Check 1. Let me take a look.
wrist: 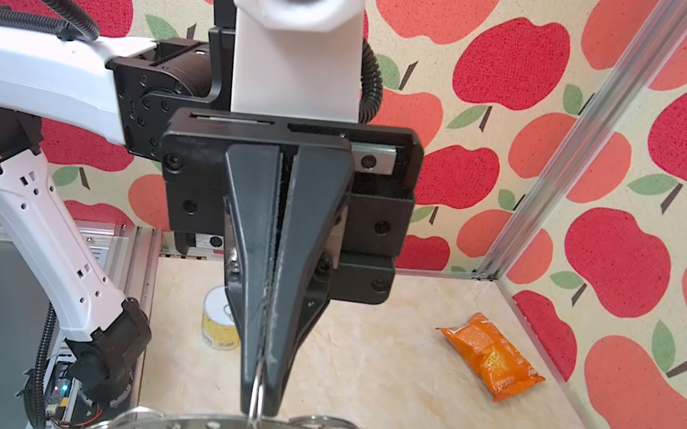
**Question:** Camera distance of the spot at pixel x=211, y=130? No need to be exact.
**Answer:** Around 15 cm.

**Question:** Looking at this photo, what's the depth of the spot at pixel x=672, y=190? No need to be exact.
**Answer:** Around 74 cm.

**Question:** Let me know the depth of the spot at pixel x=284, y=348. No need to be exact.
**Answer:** Around 11 cm.

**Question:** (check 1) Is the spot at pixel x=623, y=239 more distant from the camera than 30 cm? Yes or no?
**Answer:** Yes.

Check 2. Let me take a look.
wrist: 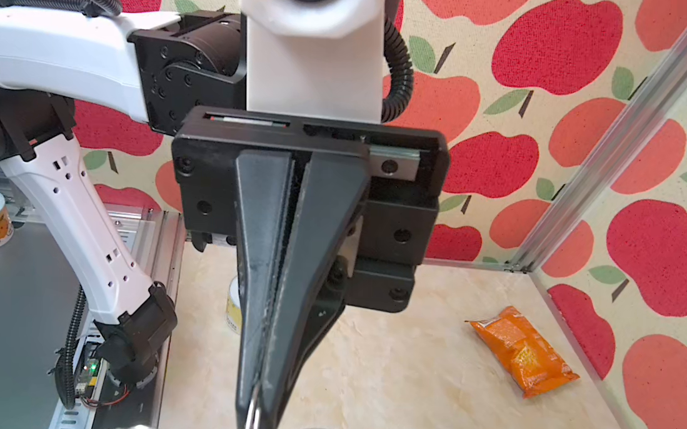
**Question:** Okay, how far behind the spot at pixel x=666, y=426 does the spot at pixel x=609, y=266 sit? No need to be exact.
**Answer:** Around 12 cm.

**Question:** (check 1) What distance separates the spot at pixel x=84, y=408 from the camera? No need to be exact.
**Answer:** Around 48 cm.

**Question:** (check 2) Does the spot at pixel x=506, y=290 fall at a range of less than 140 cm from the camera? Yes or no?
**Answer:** Yes.

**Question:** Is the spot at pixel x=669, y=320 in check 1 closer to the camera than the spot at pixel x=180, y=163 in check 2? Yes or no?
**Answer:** No.

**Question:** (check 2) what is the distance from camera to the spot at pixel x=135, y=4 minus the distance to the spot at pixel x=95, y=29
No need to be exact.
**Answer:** Around 31 cm.

